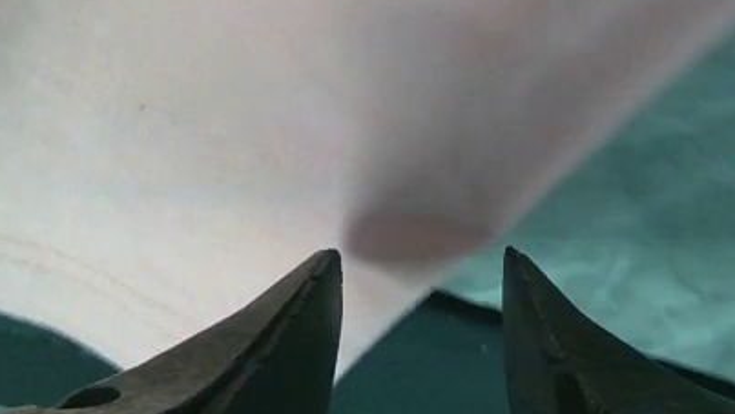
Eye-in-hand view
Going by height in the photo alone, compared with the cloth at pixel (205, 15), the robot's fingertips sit lower.
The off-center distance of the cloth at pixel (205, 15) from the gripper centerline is 3.8 centimetres to the left.
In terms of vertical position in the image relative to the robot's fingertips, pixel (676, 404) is further down.
